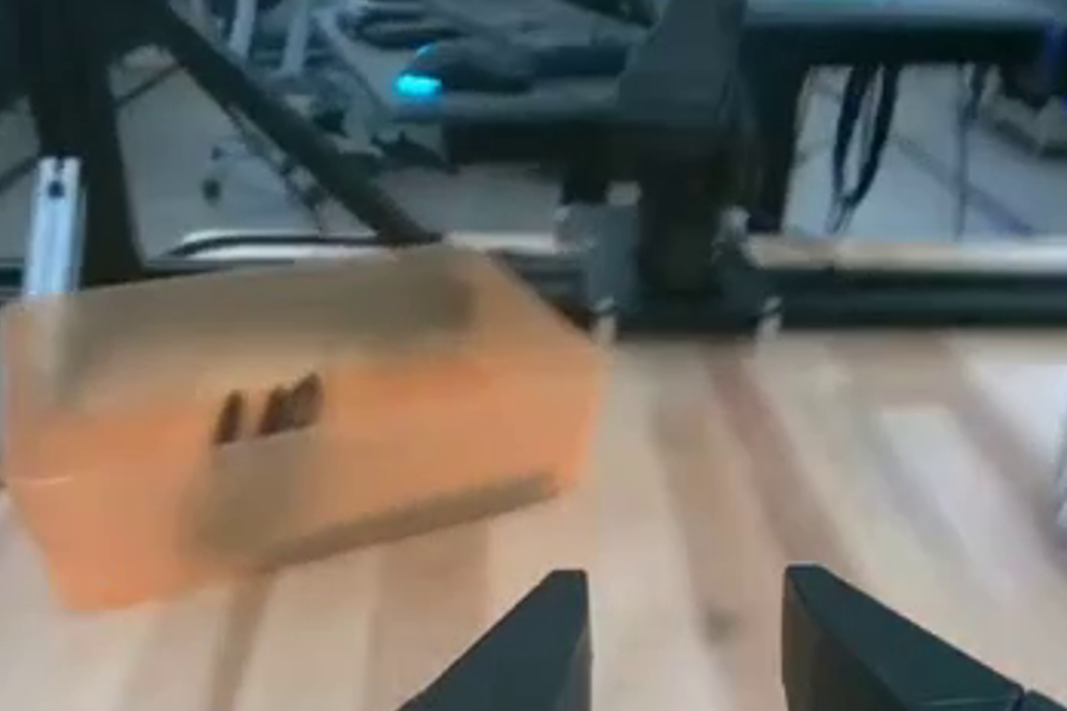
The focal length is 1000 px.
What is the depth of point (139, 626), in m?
0.391
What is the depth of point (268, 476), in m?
0.399
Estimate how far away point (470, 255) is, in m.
0.580
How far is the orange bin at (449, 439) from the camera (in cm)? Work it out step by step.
Actual size ≈ 24.6 cm
Opposite edges: (2, 464), (605, 369)
Size in the image = sqrt((605 - 2)^2 + (464 - 369)^2) = 610 px
Depth = focal length * actual size / size in the image = 1000 * 24.6 / 610 = 40.3 cm
